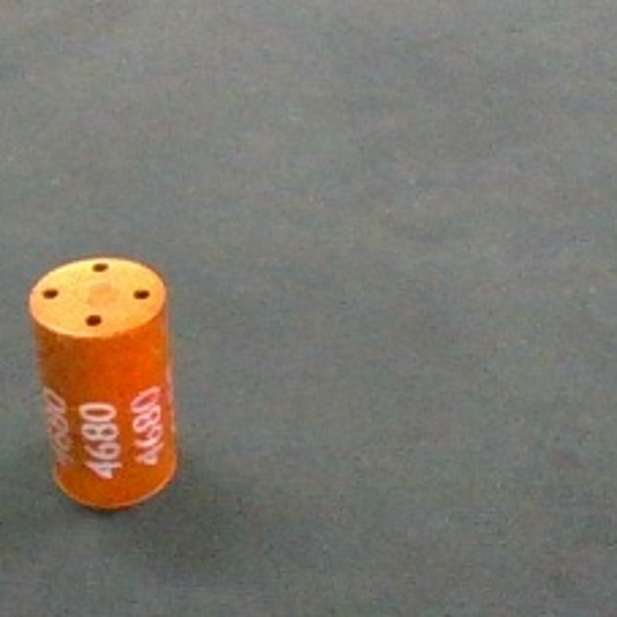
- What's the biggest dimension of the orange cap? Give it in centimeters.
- 9.0 centimeters
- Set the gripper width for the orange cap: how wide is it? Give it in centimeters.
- 4.2 centimeters
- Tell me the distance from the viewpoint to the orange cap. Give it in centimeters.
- 35.5 centimeters
